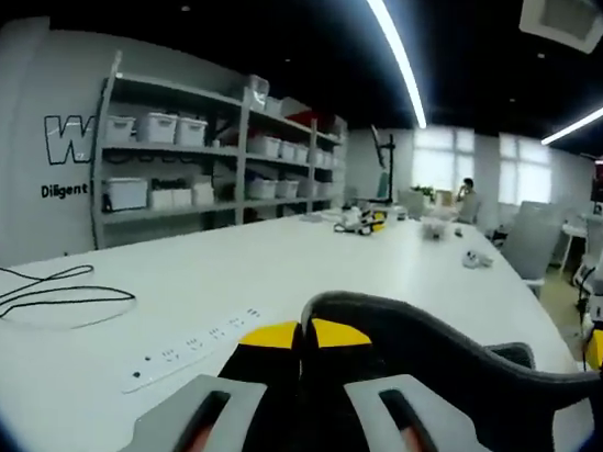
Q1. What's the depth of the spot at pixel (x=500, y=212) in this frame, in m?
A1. about 3.990m

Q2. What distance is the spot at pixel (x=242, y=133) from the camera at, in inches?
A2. about 89.4in

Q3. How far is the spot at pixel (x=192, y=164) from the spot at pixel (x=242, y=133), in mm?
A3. about 772mm

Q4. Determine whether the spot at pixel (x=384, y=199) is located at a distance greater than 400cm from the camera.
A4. nope

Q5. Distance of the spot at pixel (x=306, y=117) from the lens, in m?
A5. about 4.363m

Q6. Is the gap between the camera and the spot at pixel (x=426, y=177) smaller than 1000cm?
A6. yep

